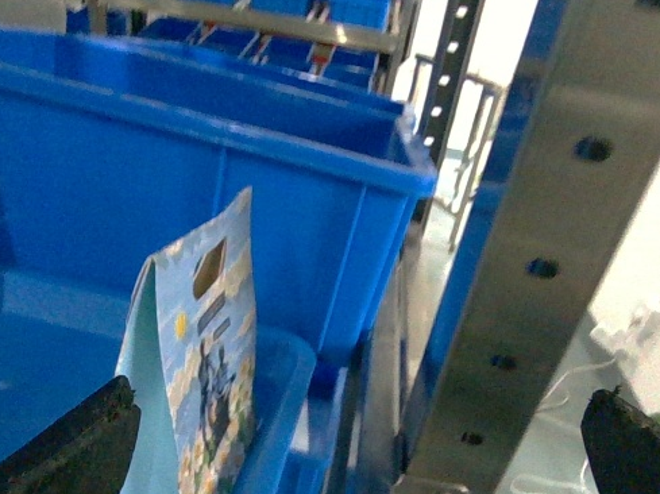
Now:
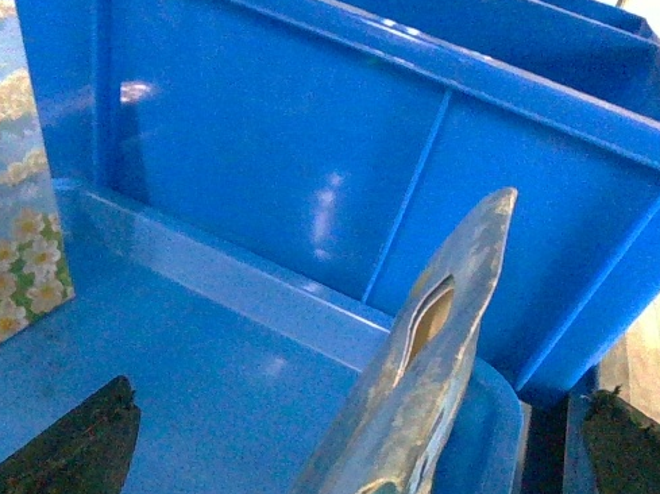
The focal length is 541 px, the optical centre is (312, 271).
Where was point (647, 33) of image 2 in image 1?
[403, 112]
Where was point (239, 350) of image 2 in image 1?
[104, 361]
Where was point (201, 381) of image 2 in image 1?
[74, 384]
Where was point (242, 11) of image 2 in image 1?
[76, 111]
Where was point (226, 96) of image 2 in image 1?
[71, 171]
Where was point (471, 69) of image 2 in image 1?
[234, 132]
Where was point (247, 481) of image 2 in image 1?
hidden
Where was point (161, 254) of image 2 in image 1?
[30, 302]
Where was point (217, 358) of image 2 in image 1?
[86, 368]
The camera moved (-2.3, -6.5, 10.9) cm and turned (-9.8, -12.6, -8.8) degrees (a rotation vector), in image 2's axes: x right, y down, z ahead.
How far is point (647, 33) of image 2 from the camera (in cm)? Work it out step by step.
Same point in image 1: (403, 112)
Lens distortion: small
Without the rotation = (403, 112) rotated by (9.8, 12.6, 8.8) degrees = (579, 17)
Shift in x = 579 - 647 = -68 px
Pixels from centre = 579 - 312 = 267 px
Depth = (focal length * move right - pixels from centre * move ahead) / shift = (541 * (-2.3) - 267 * 10.9) / (-68) = (-1244.3 - 2910.3) / (-68) = -4154.6 / (-68) = 61.1 cm
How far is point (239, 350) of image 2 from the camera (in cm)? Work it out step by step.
Same point in image 1: (104, 361)
Lens distortion: small
Without the rotation = (104, 361) rotated by (9.8, 12.6, 8.8) degrees = (229, 243)
Shift in y = 243 - 350 = -107 px
Pixels from centre = 243 - 271 = -28 px
Depth = (focal length * move down - pixels from centre * move ahead) / shift = (541 * (-6.5) - (-28) * 10.9) / (-107) = (-3516.5 - (-305.2)) / (-107) = -3211.3 / (-107) = 30.0 cm
